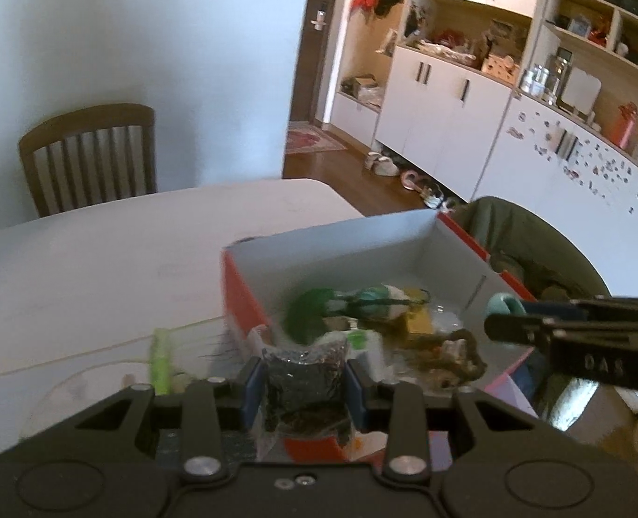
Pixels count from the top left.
depth of the white table at pixel [81, 264]
Give it in m.
around 0.395 m

how far the green pen at pixel [159, 353] from the white table at pixel [81, 264]
Give it in m.
around 0.207 m

Quick one: depth of the wooden chair at pixel [90, 154]? Give it in m.
around 0.907 m

Please report the distance between the lens and the green pen at pixel [159, 353]. Give it in m.
around 0.310 m

Who's farther from the camera here, the spot at pixel [255, 153] or the spot at pixel [481, 294]?
the spot at pixel [255, 153]

From where this photo was taken, how far away is the spot at pixel [46, 303]? Give it in m.
around 0.335 m

